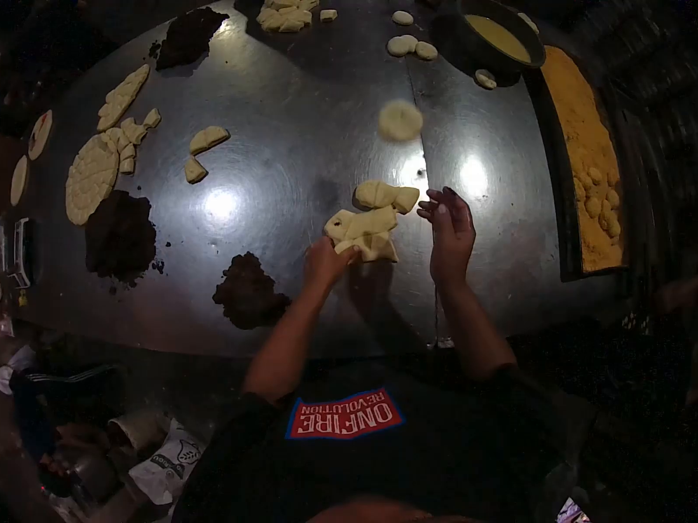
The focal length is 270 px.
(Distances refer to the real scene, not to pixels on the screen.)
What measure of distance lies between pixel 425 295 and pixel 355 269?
176 mm

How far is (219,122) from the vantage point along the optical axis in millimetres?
569

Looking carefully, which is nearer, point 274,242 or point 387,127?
point 387,127

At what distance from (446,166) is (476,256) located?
220 millimetres

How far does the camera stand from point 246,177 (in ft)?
1.88

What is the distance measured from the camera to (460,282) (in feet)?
1.19

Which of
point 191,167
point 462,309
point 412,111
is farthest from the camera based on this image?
point 191,167

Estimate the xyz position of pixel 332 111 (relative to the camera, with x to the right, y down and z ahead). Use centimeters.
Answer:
(-3.7, -36.7, 57.9)

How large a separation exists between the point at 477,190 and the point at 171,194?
75.5cm

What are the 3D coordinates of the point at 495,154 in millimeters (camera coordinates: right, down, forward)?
(373, -270, 567)

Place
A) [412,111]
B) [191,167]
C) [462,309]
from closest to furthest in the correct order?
[412,111]
[462,309]
[191,167]

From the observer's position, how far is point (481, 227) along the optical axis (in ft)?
1.87

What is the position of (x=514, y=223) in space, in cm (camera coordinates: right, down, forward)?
(42.0, -9.5, 58.0)

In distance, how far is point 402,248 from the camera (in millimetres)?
582

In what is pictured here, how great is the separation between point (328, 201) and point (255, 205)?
0.17 metres

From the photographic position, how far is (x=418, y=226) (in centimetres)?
58.6

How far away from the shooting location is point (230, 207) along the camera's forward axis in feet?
1.87

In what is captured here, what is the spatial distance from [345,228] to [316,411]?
14.04 inches

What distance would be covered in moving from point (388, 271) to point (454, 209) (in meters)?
0.25

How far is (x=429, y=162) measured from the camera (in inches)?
22.70

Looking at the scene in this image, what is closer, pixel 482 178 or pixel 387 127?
pixel 387 127

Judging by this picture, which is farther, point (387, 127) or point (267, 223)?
point (267, 223)

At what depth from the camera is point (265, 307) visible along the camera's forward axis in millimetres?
574
